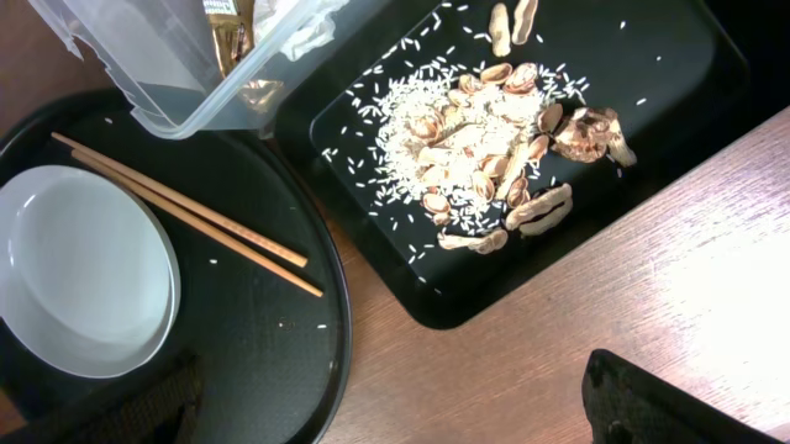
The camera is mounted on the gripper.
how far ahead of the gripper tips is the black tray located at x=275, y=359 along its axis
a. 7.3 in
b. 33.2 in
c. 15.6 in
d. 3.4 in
a
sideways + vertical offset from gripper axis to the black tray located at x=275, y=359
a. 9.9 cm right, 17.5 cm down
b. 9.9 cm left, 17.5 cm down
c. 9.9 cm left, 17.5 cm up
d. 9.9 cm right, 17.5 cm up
b
